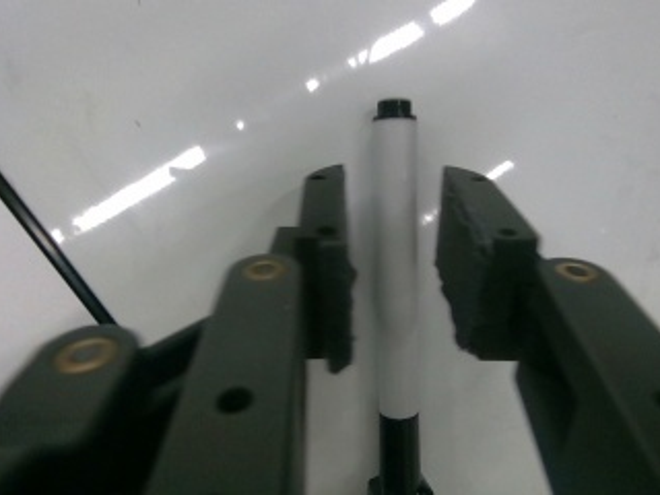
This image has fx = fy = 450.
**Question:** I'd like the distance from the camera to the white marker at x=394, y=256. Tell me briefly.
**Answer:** Roughly 4.0 inches from the viewpoint.

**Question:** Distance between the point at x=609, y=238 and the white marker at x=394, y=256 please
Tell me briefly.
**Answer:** About 2.8 inches, straight-line.

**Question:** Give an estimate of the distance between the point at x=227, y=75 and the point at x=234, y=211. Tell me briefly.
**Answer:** 1.2 inches or so.

